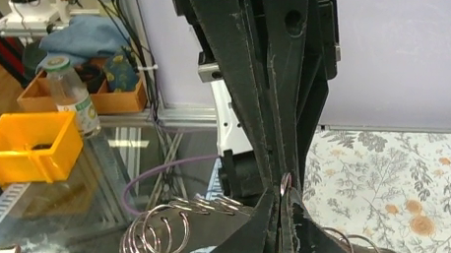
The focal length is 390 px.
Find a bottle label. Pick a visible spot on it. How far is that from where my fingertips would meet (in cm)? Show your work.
Where the fingertips would meet: pixel (282, 195), depth ≈ 14.9 cm
Bottle label: pixel (87, 118), depth ≈ 77.6 cm
Ahead = object depth − fingertip depth = 77.6 − 14.9 = 62.7 cm
Right of the fingertips ≈ -39.8 cm
Down from the fingertips ≈ -7.6 cm
Straight-line distance = √(ahead² + right² + down²) = √(62.7² + (-39.8)² + (-7.6)²) = 74.7 cm
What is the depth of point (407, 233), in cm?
61.4
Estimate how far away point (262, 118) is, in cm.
16.1
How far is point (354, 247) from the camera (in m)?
0.592
